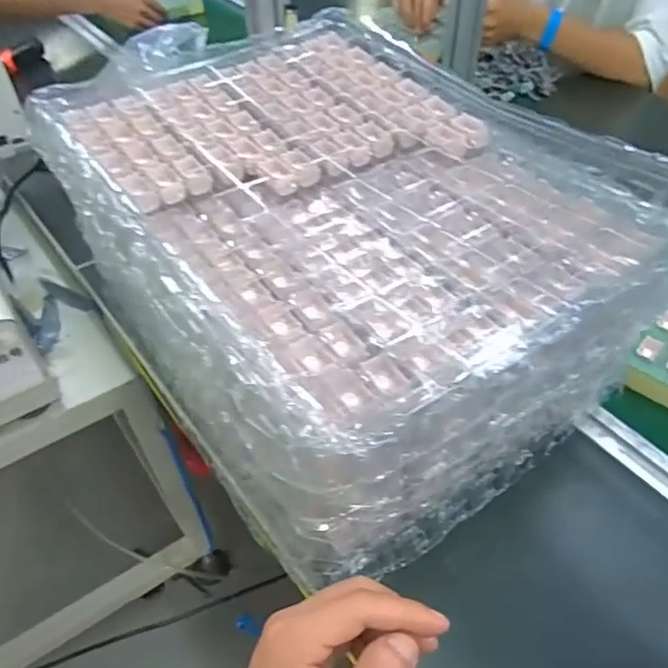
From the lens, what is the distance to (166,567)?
1.09 meters

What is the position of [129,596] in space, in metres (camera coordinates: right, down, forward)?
(-0.393, 0.506, 1.046)

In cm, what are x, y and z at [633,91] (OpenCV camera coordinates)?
(55.7, -44.3, 112.3)

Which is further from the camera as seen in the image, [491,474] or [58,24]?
[58,24]

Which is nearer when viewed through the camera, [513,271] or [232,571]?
[513,271]

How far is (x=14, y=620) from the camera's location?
3.657 feet

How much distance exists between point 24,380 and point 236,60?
407mm

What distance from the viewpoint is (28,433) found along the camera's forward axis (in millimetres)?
678

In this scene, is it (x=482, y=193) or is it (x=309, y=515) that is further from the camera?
(x=482, y=193)

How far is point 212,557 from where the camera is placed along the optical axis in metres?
1.17

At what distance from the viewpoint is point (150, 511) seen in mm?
1174

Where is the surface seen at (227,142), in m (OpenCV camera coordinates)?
(-0.094, -0.166, 0.533)

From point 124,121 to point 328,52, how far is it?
0.776 ft

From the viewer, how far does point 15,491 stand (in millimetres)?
1134

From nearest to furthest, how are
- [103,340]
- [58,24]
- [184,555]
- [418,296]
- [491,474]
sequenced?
[418,296], [491,474], [103,340], [184,555], [58,24]

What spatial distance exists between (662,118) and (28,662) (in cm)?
147.2

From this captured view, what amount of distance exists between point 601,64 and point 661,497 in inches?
37.00

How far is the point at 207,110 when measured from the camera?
571mm

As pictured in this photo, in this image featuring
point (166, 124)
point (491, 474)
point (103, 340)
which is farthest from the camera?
point (103, 340)

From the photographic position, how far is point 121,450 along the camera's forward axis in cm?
109.6

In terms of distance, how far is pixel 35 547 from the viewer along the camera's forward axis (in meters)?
1.14

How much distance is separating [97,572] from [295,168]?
3.374 feet
